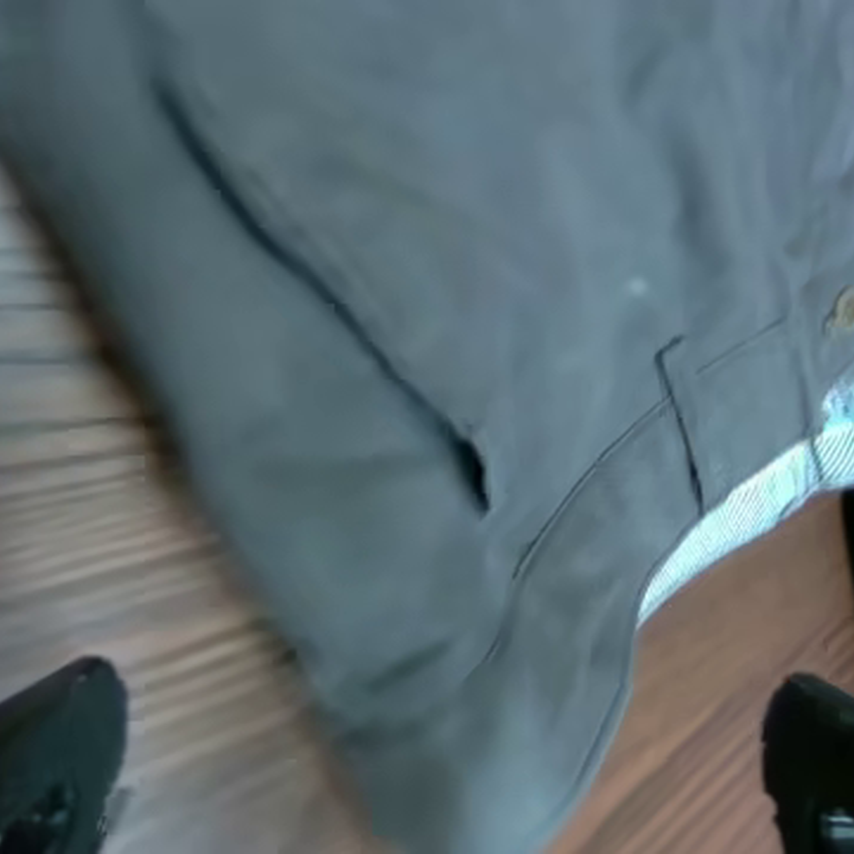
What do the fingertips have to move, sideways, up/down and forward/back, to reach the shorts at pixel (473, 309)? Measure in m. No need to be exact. 0.01 metres to the right / 0.02 metres up / 0.09 metres forward
